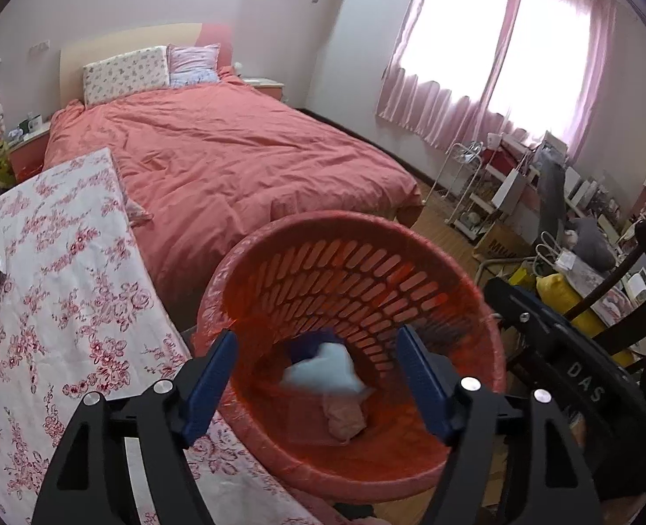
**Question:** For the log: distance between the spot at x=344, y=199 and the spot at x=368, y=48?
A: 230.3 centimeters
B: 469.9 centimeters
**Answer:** A

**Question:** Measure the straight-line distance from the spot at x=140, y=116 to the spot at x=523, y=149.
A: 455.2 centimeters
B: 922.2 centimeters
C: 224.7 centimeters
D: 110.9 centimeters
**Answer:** C

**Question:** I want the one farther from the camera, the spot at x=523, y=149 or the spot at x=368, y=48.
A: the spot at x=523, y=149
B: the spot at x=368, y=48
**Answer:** B

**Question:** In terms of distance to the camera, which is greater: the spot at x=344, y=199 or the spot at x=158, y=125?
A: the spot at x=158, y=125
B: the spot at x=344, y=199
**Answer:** A

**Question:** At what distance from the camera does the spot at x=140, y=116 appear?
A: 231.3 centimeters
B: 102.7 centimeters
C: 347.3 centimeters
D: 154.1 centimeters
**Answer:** B

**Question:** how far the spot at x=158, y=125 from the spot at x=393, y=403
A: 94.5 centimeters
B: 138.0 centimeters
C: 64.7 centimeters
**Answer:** B

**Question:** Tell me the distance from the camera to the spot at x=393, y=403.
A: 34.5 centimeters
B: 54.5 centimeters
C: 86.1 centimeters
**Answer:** A

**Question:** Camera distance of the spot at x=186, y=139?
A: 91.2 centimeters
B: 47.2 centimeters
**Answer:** A

